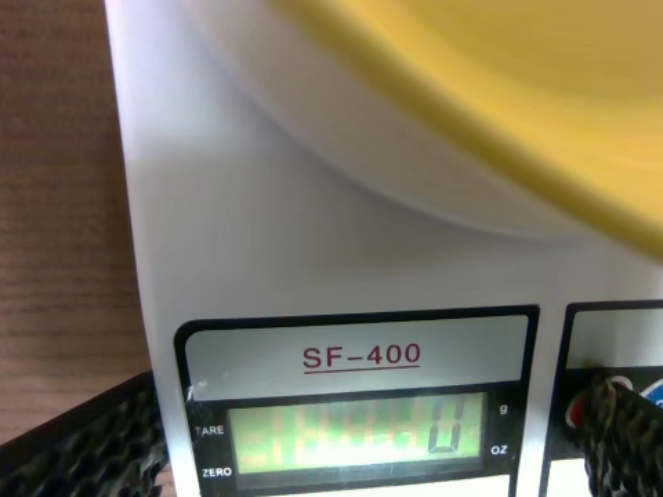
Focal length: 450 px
The longest measurement of the display at 410,428 is around five centimetres.
